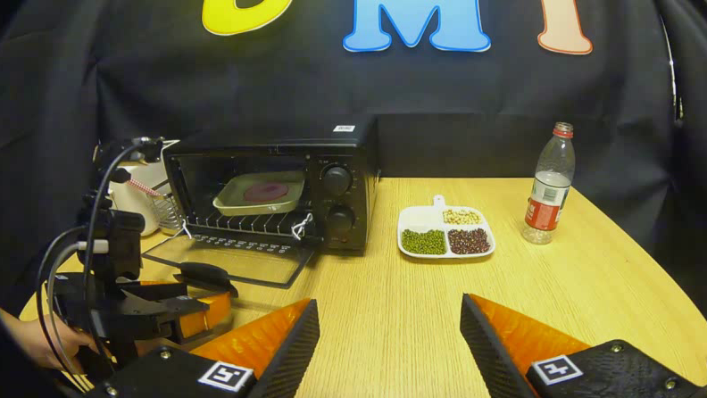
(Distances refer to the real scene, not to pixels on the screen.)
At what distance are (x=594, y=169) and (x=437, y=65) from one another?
51.7cm

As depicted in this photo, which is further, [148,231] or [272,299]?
[148,231]

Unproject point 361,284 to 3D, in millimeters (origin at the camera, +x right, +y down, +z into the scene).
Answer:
(8, 127, 361)

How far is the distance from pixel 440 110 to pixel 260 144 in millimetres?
389

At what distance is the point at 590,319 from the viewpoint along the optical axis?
22.3 centimetres

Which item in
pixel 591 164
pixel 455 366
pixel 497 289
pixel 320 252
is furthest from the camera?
pixel 591 164

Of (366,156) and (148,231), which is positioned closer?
(366,156)

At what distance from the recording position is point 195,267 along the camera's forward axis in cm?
30.9

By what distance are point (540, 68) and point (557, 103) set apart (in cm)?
10.2

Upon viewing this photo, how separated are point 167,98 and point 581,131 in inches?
44.02

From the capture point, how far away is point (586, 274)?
0.30m

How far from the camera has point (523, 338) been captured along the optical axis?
0.285 ft

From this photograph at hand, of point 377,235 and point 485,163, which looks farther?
point 485,163

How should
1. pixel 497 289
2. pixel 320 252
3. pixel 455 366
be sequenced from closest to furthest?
pixel 455 366 < pixel 497 289 < pixel 320 252

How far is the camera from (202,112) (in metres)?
0.65

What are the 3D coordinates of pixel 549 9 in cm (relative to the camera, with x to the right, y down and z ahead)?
(44.6, -50.5, 40.2)

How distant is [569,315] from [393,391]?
22.8 centimetres

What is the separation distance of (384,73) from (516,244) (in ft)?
1.50

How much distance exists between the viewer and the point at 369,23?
499 millimetres

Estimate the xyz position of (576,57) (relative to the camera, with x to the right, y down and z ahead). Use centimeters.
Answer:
(51.9, -37.9, 44.0)

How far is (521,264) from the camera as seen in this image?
349 mm

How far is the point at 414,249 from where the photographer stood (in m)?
0.41

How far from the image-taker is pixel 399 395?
19.7 cm
